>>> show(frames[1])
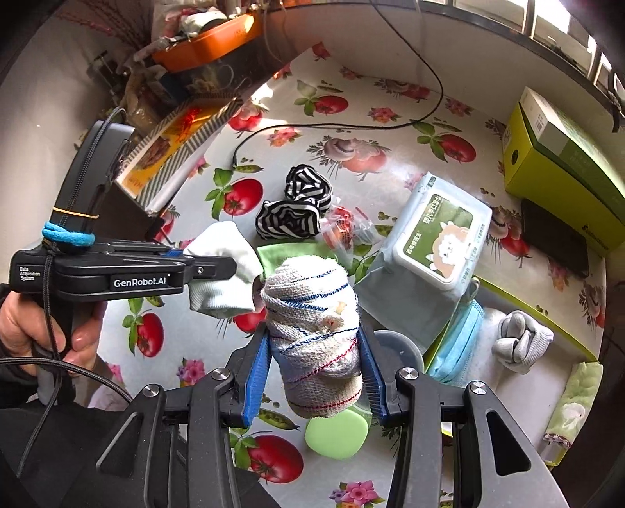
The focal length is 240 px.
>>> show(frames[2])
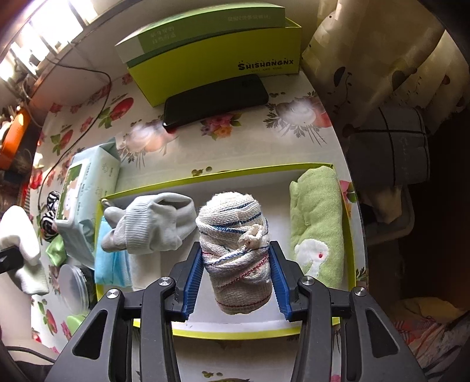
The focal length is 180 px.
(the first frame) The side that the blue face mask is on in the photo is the right.
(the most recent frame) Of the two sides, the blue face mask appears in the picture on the left.
